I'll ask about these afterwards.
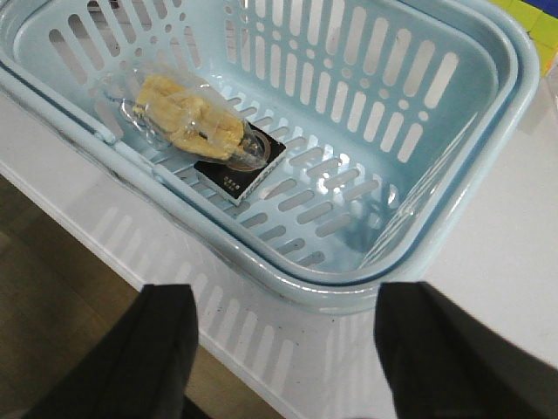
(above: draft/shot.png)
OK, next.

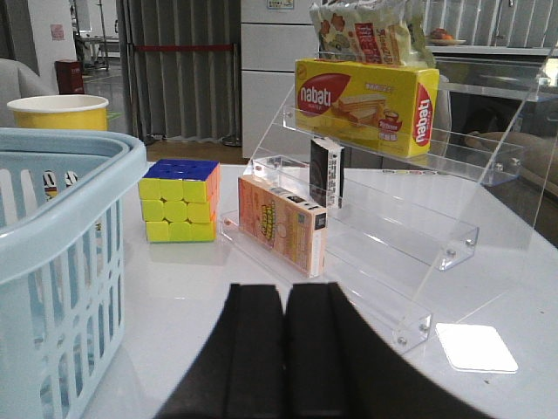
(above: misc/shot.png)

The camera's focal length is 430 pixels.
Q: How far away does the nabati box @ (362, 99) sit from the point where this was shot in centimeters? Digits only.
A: 50.1
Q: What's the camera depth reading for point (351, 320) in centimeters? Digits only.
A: 9.5
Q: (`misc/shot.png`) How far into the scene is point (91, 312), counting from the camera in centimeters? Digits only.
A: 31.0
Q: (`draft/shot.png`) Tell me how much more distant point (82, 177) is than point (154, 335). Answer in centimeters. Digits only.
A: 34.5
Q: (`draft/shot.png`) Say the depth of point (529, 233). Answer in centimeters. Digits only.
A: 40.6
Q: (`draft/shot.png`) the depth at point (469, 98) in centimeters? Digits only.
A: 29.9
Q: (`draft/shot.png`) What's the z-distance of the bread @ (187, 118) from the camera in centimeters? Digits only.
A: 37.7
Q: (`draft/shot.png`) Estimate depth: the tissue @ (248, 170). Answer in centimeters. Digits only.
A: 40.6
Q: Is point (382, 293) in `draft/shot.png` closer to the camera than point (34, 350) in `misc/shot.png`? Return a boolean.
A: True
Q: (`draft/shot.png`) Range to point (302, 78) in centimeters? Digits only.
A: 41.4
